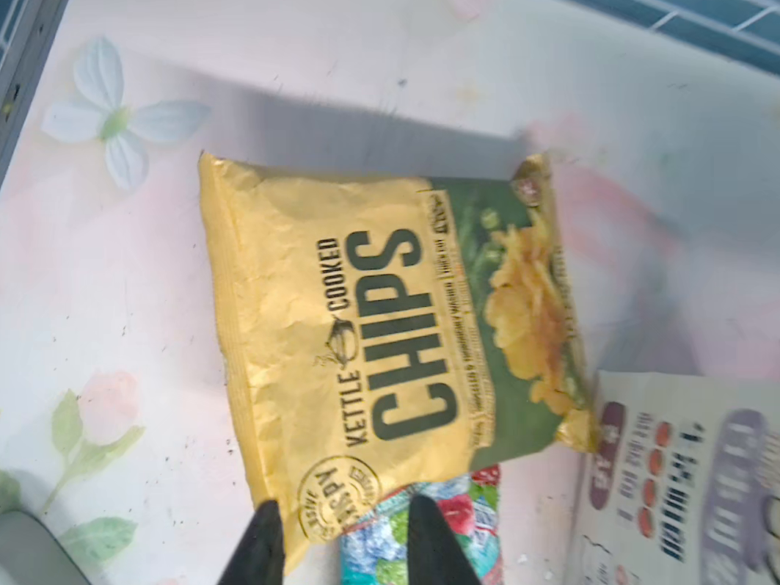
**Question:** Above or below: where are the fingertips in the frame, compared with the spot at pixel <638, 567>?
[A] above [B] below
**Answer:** [A]

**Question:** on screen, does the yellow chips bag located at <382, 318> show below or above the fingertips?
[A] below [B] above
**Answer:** [B]

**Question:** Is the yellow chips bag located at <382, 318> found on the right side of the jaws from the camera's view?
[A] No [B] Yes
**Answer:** [B]

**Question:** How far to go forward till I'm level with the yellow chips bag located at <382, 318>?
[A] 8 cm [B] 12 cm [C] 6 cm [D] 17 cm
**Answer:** [D]

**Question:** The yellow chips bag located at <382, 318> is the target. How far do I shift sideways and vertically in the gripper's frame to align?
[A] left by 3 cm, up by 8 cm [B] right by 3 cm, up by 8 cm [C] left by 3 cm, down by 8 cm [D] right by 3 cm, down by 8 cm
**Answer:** [D]

